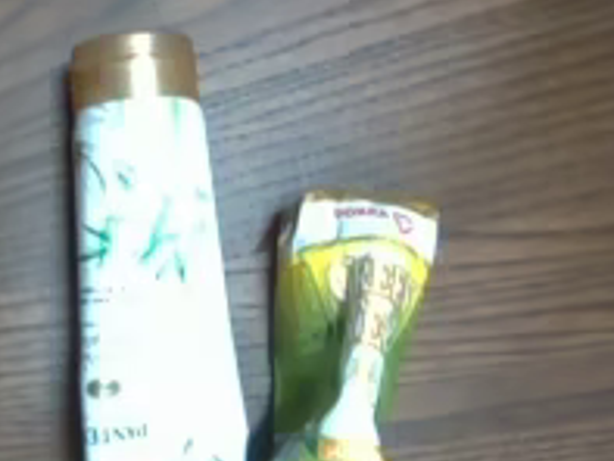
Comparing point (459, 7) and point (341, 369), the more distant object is point (459, 7).
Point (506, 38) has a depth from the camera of 45.6cm.
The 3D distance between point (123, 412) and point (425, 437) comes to 13.3cm.
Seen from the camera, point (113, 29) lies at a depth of 41.3cm.
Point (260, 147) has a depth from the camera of 42.4cm.
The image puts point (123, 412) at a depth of 35.6cm.
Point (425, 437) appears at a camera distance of 43.0cm.
